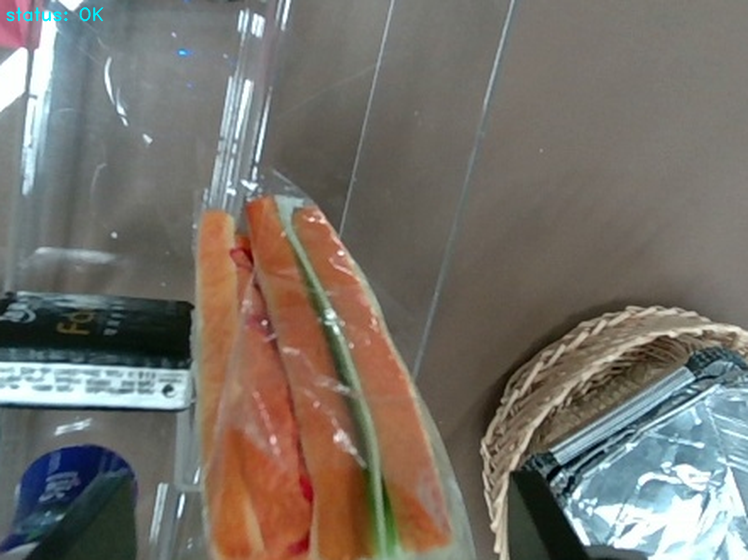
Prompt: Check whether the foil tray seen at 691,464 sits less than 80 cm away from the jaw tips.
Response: yes

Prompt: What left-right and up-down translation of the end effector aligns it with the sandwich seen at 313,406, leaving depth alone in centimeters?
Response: 0.3 cm to the left, 1.8 cm up

